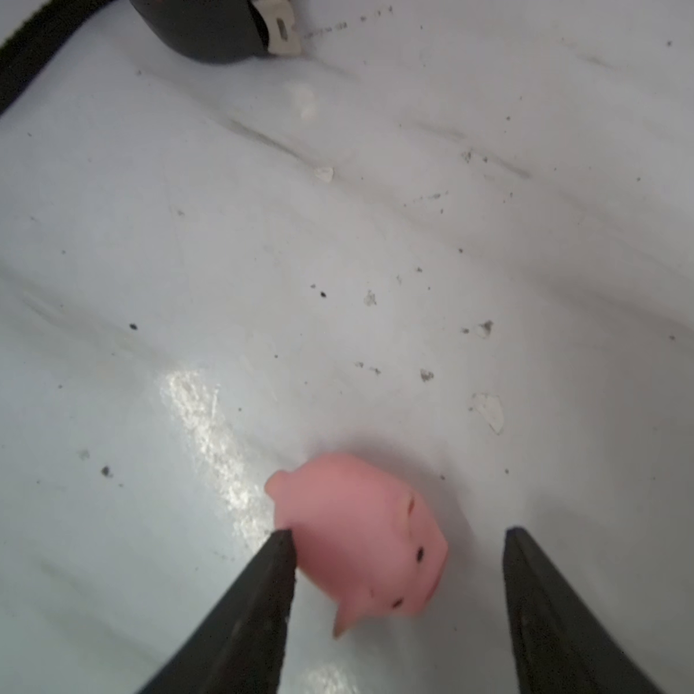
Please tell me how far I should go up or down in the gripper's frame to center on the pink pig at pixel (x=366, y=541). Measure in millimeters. Up 3 mm.
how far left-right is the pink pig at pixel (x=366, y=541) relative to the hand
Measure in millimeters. Left 6 mm.
